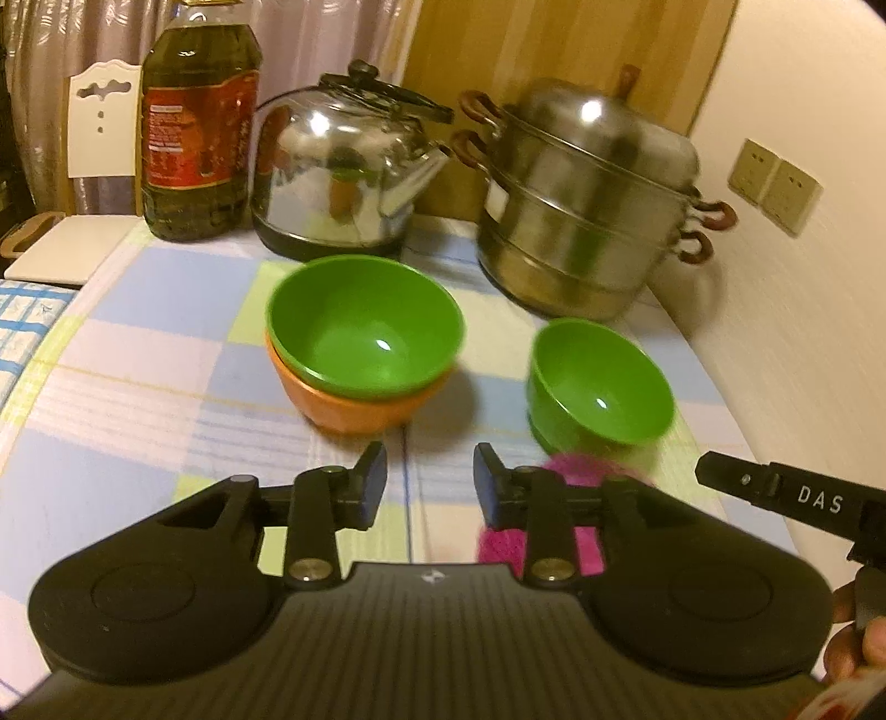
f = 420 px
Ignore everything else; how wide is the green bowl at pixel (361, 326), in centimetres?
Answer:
Best guess: 14.6 cm.
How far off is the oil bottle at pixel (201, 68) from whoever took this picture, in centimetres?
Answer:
Roughly 31.8 cm from the viewpoint.
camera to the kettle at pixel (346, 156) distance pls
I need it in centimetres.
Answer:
About 42.7 cm from the camera.
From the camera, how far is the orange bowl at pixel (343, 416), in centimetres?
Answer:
About 27.8 cm from the camera.
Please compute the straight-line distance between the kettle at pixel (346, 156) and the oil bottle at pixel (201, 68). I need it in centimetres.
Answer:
Close to 20.6 cm.
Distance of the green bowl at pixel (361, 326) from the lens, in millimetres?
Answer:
The camera is 370 mm from the green bowl at pixel (361, 326).
